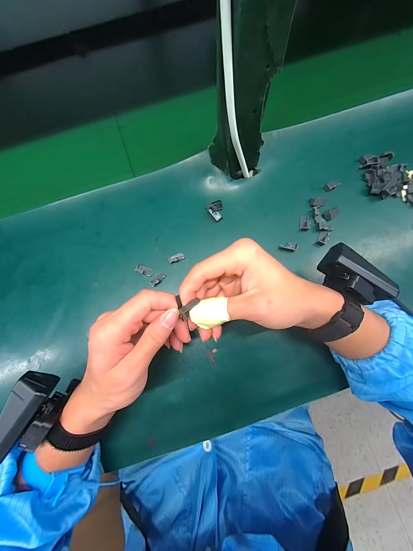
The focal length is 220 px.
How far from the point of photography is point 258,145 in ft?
0.868

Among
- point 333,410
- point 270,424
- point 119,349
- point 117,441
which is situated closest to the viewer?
point 119,349

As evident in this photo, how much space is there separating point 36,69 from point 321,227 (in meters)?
0.583

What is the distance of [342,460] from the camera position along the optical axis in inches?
34.93

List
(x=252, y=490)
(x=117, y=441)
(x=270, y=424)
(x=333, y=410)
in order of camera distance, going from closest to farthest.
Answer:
(x=117, y=441) < (x=252, y=490) < (x=270, y=424) < (x=333, y=410)

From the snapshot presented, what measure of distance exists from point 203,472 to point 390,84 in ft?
2.356

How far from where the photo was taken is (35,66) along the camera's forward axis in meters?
0.403

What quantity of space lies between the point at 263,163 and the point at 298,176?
0.055 metres

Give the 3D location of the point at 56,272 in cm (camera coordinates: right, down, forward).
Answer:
(-21.0, -0.4, 30.4)

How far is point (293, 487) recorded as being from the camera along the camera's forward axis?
33.7 cm

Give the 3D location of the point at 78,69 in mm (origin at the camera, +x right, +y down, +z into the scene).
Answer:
(-242, -391, 411)

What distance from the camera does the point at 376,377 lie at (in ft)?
0.702

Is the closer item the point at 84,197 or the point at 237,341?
the point at 237,341

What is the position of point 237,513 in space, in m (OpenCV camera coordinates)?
(0.046, 0.354, 0.324)

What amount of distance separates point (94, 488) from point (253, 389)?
7.91 inches

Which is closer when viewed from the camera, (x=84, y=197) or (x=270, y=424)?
(x=84, y=197)

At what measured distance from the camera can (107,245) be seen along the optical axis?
1.009 feet

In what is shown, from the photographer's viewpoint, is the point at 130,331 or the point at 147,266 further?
the point at 147,266

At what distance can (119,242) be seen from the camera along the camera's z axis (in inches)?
12.12

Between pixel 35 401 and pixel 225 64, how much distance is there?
1.081ft

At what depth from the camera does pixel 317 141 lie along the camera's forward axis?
320 mm

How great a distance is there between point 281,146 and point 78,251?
0.328m

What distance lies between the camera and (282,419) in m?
0.411
